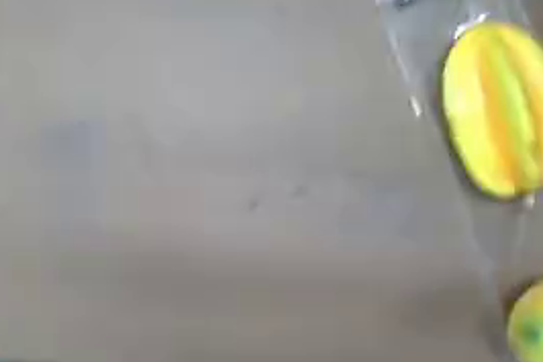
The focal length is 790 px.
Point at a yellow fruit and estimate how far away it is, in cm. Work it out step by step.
Position in the image: (507, 101)
Opposite edges: (507, 25), (507, 197)
Apparent size = 197 − 25 = 172 px
Actual size ≈ 10.0 cm
Distance from the camera = focal length × actual size / apparent size = 790 × 10.0 / 172 = 45.9 cm
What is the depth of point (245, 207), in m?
0.525
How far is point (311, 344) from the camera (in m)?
0.539
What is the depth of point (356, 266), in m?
0.530
